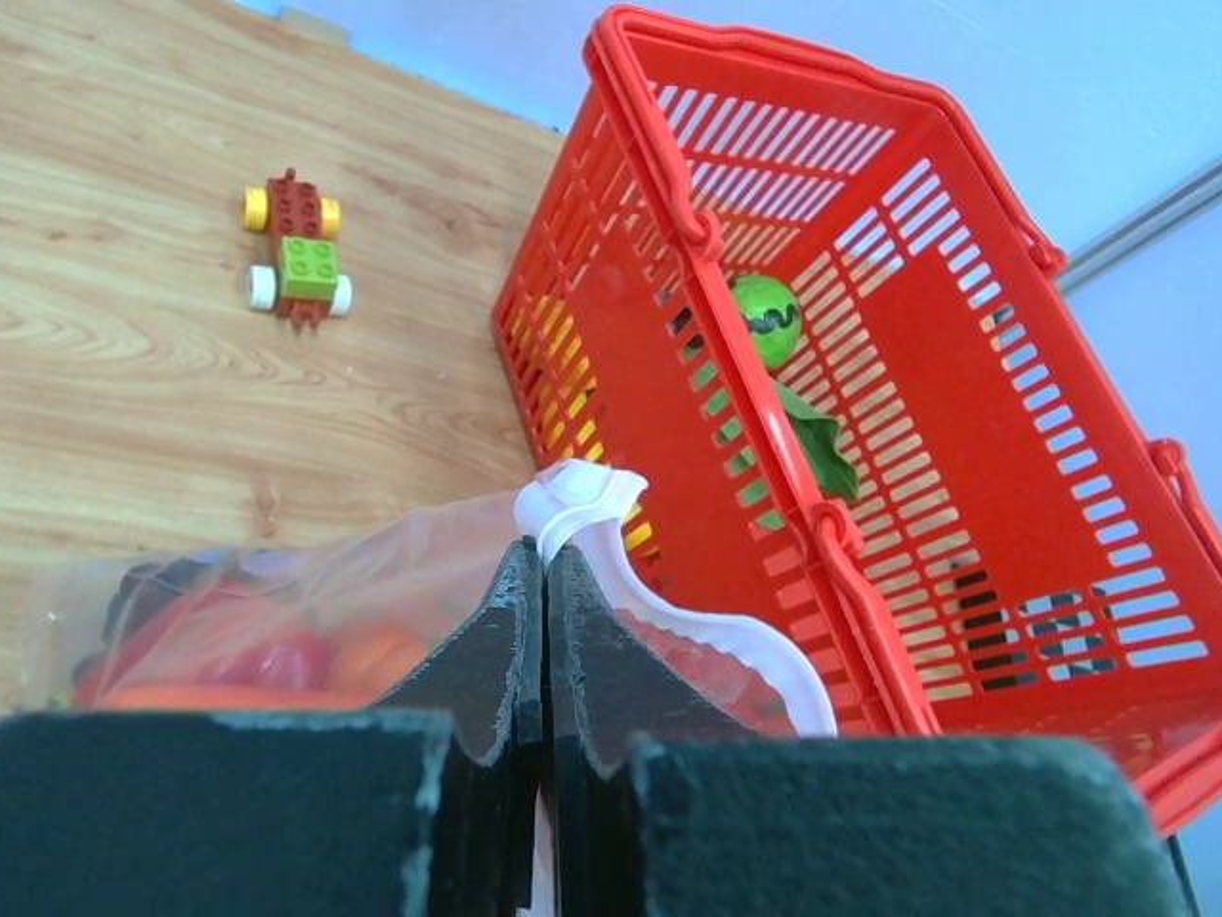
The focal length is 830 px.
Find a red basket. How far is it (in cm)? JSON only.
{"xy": [1020, 597], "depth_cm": 55.4}
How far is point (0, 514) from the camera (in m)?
0.409
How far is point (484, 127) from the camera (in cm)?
70.6
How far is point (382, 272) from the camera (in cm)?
58.7
